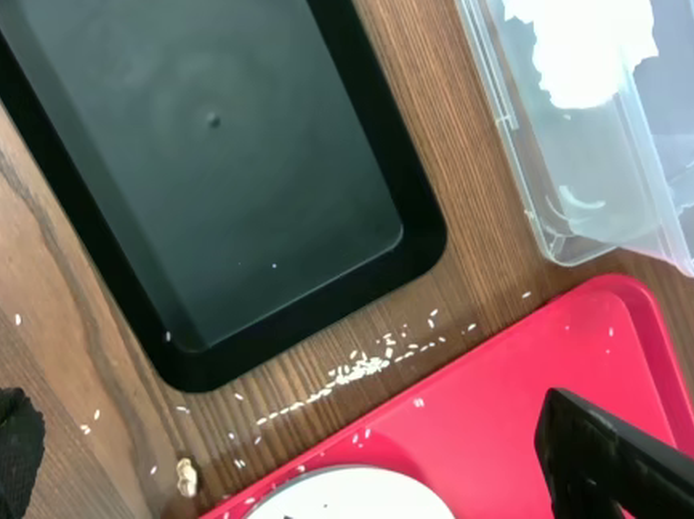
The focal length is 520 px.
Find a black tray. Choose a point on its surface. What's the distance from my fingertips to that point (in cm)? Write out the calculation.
Where the fingertips would meet: at (284, 415), depth ≈ 9.5 cm
Black tray: at (177, 56), depth ≈ 30.3 cm
Forward = object depth - fingertip depth = 30.3 - 9.5 = 20.8 cm
Right of the fingertips ≈ -6.5 cm
Down from the fingertips ≈ -13.6 cm
Total distance = sqrt(forward^2 + right^2 + down^2) = sqrt(20.8^2 + (-6.5)^2 + (-13.6)^2) = 25.7 cm
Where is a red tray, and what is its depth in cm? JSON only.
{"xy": [451, 433], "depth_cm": 37.5}
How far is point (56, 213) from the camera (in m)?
0.300
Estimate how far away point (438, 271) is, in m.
0.358
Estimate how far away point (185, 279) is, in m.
0.319
